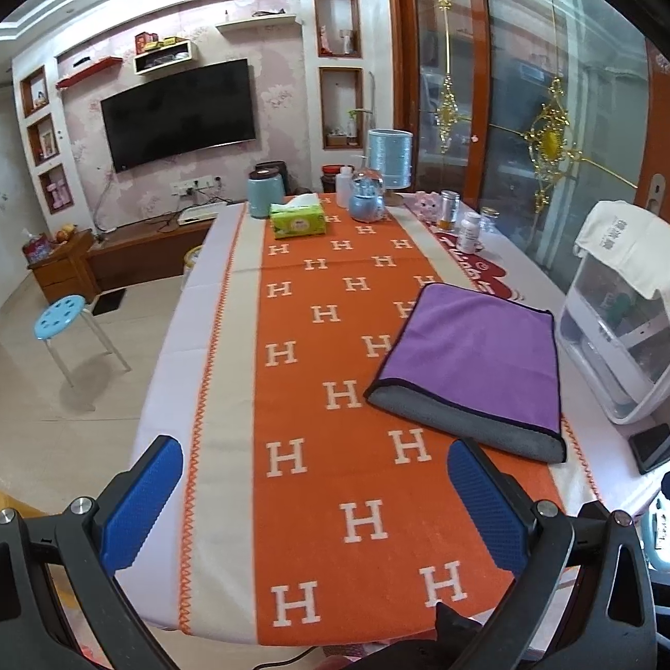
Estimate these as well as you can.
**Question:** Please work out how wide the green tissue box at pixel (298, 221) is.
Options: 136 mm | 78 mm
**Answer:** 136 mm

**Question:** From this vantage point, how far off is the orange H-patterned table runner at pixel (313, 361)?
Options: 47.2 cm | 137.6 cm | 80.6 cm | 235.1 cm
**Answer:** 47.2 cm

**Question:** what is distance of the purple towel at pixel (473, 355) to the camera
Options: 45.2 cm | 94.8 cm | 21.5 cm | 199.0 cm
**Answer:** 45.2 cm

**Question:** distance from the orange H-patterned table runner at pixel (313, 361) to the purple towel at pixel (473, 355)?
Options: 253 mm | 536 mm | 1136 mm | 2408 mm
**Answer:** 253 mm

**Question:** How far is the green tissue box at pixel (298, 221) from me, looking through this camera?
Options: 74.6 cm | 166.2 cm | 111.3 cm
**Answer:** 74.6 cm

